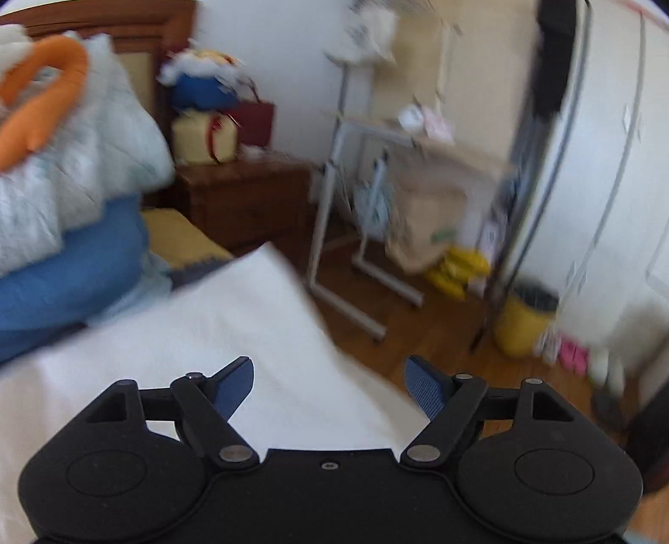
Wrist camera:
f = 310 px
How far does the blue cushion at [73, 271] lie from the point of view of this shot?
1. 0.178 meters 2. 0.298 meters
2
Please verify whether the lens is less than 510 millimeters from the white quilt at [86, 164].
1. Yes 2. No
1
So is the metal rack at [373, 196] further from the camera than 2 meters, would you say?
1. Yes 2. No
2
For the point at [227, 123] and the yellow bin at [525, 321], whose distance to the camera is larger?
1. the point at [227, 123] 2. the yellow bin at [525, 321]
2
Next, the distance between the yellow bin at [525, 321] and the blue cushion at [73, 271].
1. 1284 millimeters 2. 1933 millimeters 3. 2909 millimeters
1
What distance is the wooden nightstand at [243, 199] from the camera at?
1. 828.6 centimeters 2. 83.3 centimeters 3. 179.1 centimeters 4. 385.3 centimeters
2
